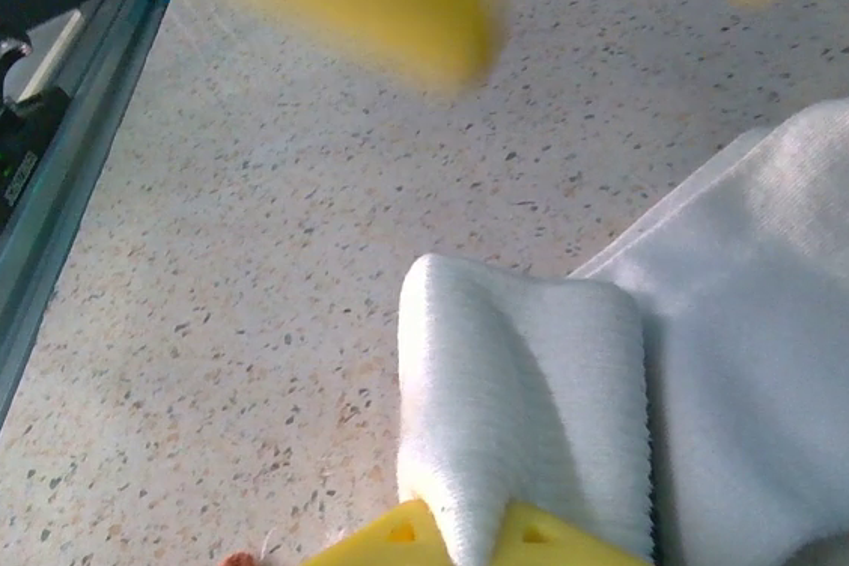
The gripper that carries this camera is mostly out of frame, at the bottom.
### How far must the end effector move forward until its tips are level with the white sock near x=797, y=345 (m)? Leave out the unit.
0.036

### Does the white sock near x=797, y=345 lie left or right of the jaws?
right

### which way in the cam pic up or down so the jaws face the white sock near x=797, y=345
up

